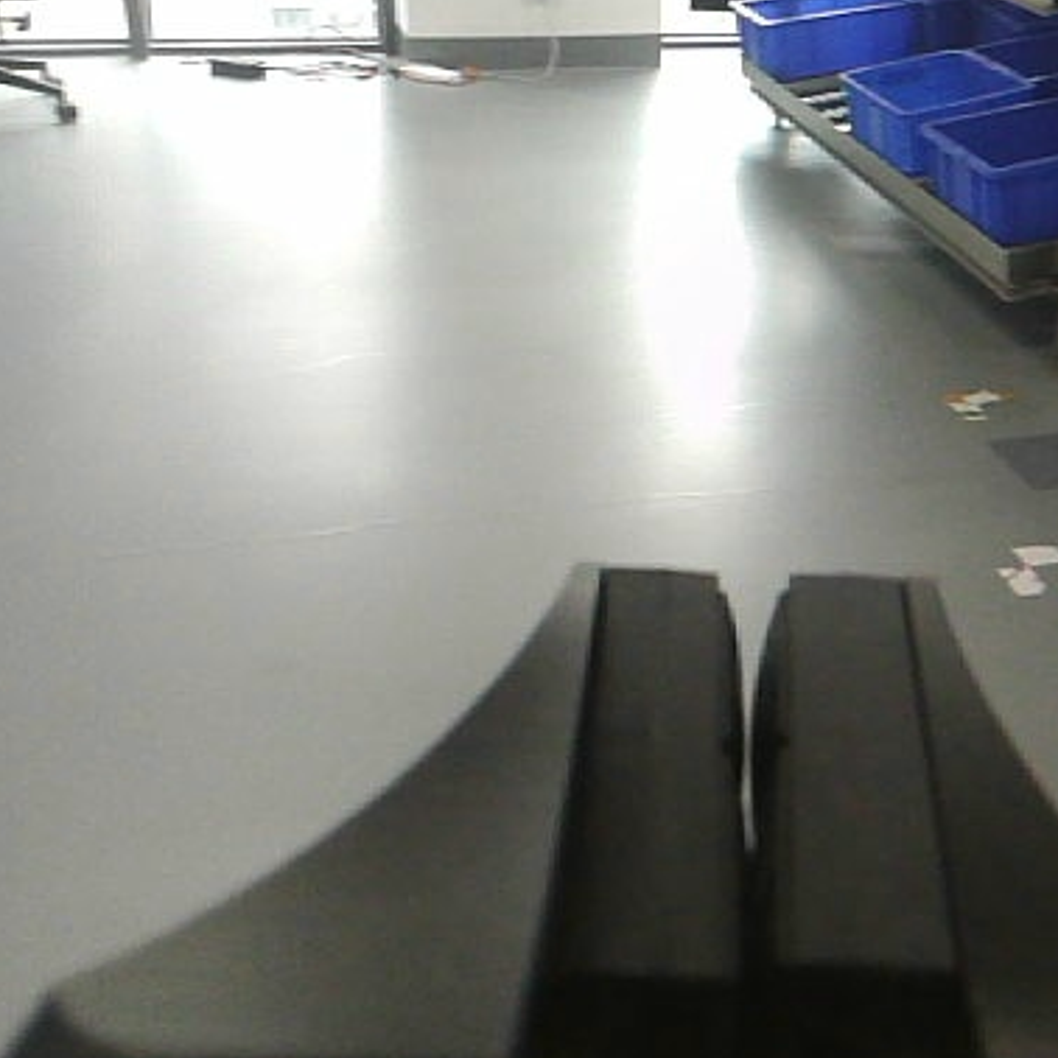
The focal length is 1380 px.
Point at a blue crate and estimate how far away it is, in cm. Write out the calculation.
Location: (891, 127)
Opposite edges: (852, 130), (1030, 91)
Apparent span = sqrt((1030 - 852)^2 + (130 - 91)^2) = 182 px
True span: about 41.1 cm
Distance = focal length * true span / apparent span = 1380 * 41.1 / 182 = 311.6 cm
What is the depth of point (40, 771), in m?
1.515
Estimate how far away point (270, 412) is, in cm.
231.9
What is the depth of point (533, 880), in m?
0.073
